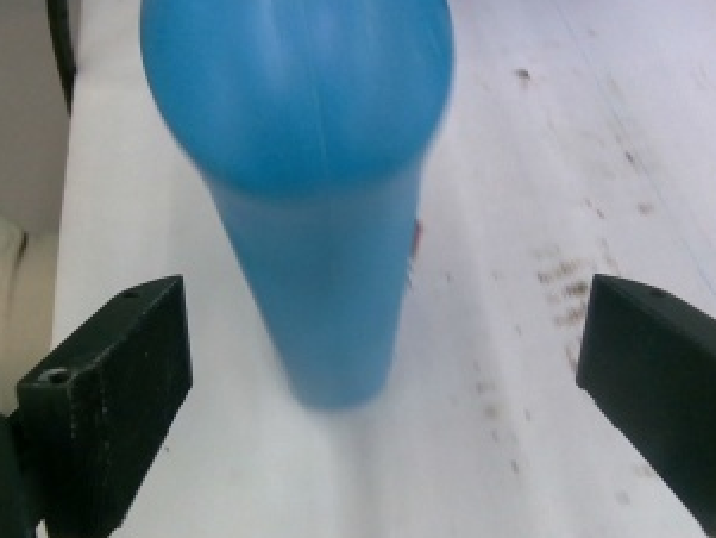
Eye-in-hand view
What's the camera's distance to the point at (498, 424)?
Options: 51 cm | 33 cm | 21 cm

21 cm

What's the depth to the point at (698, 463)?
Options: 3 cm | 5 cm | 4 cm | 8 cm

8 cm

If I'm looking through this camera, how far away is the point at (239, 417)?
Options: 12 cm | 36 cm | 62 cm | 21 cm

21 cm

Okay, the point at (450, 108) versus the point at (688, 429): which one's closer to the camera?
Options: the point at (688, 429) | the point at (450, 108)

the point at (688, 429)

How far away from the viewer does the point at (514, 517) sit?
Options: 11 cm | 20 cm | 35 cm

20 cm

